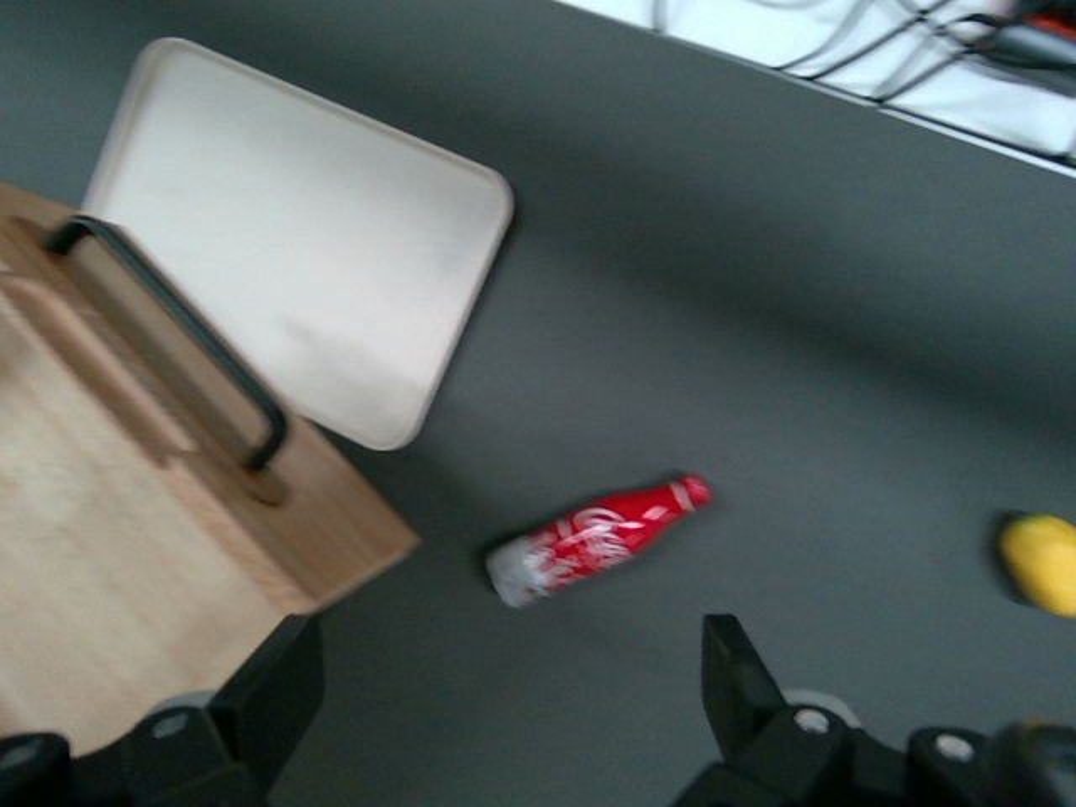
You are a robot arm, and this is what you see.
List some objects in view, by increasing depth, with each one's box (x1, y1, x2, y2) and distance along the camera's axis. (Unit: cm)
1. yellow lemon: [1000, 514, 1076, 619], 50.3 cm
2. red coca-cola bottle: [488, 474, 711, 607], 53.2 cm
3. white tray: [84, 39, 513, 449], 59.0 cm

